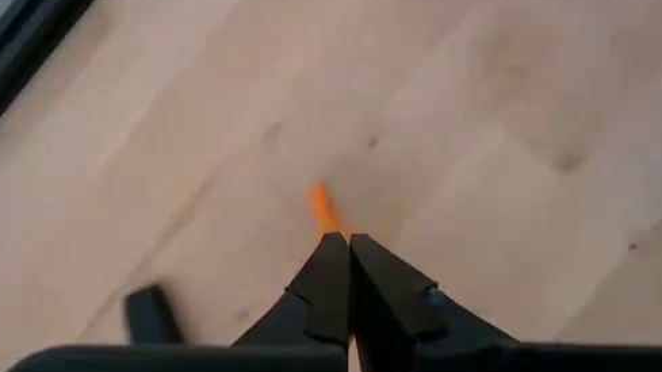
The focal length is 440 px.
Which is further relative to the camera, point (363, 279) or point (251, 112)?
point (251, 112)

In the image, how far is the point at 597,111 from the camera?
0.737 feet

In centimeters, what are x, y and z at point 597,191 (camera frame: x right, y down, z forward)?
(13.2, 0.3, 22.4)

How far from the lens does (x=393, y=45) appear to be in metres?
0.227

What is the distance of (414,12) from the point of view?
227 mm

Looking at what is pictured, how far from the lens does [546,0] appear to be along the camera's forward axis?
0.225 meters

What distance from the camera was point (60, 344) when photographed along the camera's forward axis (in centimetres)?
23.1

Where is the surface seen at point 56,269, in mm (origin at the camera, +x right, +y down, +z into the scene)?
(-151, 46, 231)

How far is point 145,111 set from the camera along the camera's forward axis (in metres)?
0.230

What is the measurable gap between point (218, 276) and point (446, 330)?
0.185m

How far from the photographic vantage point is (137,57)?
230 mm

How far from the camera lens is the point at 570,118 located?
22.5 cm

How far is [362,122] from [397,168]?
0.030 m

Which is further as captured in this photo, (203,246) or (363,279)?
(203,246)

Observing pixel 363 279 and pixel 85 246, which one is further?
pixel 85 246

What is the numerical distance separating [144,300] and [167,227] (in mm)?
39

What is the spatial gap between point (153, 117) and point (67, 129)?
50 mm

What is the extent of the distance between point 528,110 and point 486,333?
19.0 cm

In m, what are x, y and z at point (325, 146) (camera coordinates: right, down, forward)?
(-0.003, -0.020, 0.228)

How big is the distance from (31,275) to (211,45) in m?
0.161

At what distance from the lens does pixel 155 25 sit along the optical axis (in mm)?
230
